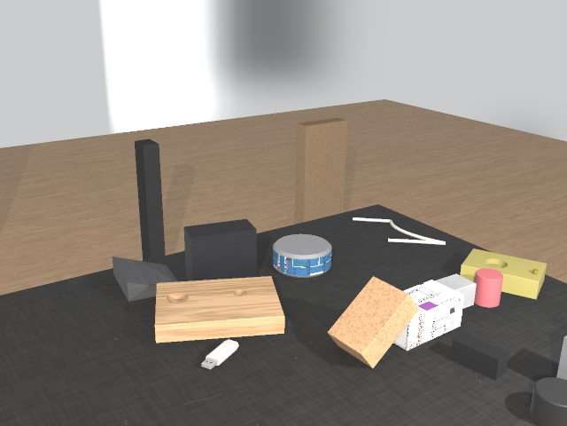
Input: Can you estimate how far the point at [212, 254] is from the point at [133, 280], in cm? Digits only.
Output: 11
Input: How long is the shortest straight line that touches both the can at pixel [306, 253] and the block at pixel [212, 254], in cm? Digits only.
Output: 3
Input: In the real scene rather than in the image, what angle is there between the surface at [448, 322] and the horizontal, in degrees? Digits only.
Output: 90
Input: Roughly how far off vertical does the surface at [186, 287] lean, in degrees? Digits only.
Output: 90
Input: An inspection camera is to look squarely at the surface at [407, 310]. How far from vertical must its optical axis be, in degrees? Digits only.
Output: 90
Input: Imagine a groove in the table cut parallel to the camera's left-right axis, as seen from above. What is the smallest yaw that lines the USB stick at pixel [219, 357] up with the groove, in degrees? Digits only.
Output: 61
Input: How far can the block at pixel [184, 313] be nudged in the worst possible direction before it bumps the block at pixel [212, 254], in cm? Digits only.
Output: 2
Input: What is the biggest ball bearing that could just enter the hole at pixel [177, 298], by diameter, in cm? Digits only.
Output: 3
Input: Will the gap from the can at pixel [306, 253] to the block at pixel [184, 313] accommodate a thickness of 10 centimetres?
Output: no
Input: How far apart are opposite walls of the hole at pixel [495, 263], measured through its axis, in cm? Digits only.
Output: 3
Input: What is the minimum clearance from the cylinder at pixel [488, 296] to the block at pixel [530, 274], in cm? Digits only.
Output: 2
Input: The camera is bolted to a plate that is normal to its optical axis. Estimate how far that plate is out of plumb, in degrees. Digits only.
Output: 20
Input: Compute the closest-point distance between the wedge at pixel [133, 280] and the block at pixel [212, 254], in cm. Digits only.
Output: 1
